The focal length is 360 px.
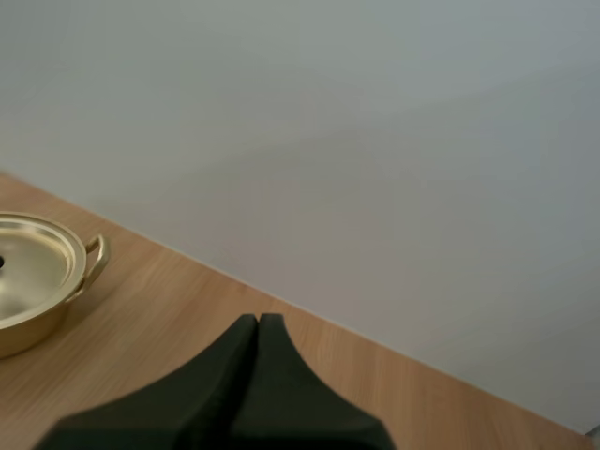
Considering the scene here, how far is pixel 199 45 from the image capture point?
1.278 feet

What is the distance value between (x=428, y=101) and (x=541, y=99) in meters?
0.101

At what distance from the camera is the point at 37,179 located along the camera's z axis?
55.4cm

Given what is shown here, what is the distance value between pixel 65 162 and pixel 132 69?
0.646ft

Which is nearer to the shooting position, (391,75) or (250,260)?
(391,75)

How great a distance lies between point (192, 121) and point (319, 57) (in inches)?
6.67

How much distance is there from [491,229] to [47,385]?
1.598ft

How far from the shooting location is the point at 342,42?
0.355 m

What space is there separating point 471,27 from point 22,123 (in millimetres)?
576

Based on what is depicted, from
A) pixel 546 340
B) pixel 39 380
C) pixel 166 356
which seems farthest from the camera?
pixel 546 340

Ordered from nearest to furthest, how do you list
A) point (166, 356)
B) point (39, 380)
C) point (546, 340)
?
point (39, 380) → point (166, 356) → point (546, 340)

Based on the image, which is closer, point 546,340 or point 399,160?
point 399,160

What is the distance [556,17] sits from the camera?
12.14 inches

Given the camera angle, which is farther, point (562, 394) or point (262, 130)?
point (562, 394)

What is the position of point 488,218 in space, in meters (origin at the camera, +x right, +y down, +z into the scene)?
(0.207, -0.011, 0.401)

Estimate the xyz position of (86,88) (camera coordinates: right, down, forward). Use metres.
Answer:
(-0.270, -0.176, 0.450)

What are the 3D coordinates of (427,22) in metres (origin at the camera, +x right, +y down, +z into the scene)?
(0.116, -0.190, 0.331)

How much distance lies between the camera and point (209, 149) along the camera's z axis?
0.448 m

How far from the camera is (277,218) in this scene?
0.470 meters

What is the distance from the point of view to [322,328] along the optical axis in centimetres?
52.3

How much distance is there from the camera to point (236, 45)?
0.381 metres

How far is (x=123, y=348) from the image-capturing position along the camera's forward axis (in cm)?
40.2

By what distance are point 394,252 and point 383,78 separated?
0.669 feet
